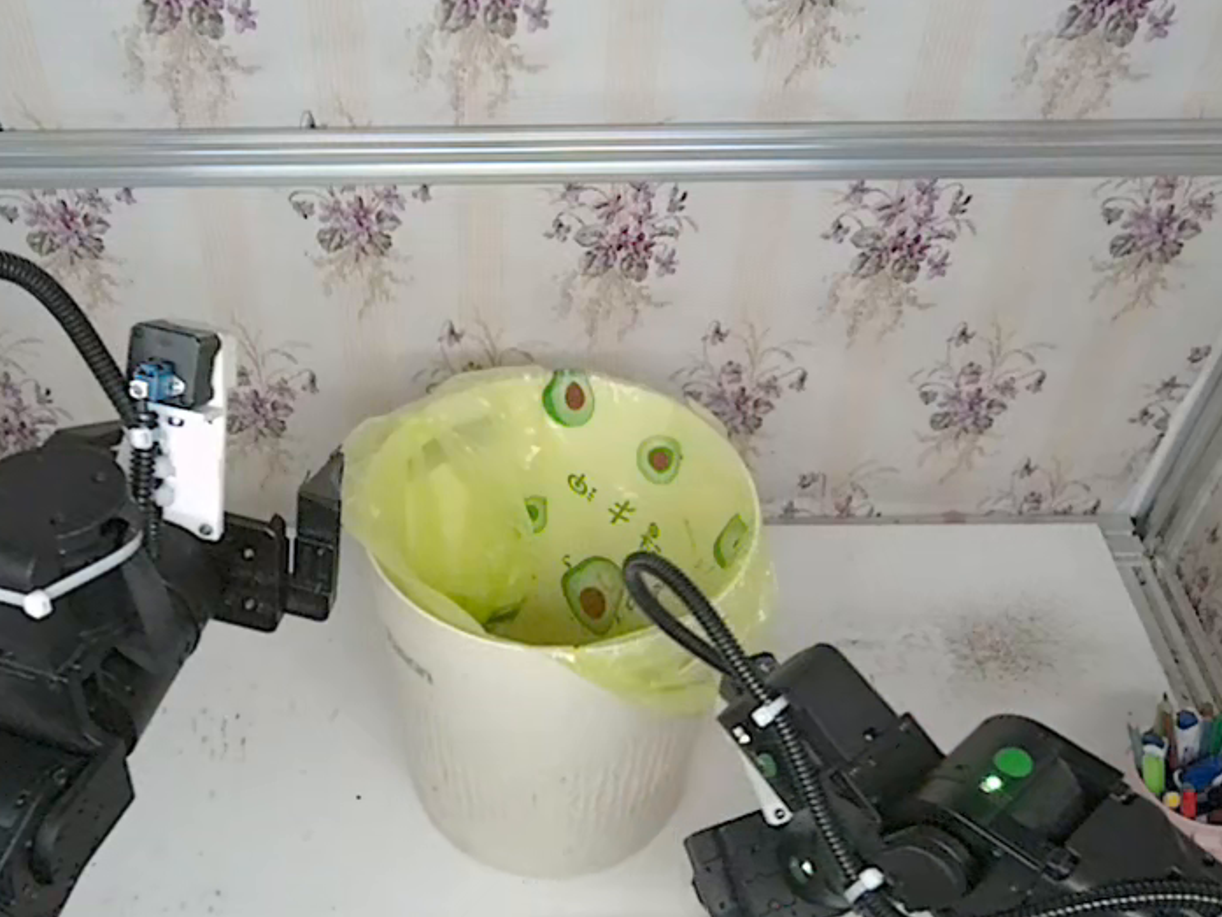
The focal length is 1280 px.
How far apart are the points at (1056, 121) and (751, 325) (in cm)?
28.1
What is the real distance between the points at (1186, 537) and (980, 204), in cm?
43.0
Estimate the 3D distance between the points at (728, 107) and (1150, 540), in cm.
63.0
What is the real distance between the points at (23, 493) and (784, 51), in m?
0.72
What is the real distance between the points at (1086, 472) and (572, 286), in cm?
54.5
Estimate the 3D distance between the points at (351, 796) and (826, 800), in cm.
53.4
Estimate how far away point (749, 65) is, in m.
0.96
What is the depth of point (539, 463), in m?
0.94
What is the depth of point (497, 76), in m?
0.96
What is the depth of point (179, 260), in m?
1.07
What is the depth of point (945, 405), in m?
1.19
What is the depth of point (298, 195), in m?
1.03
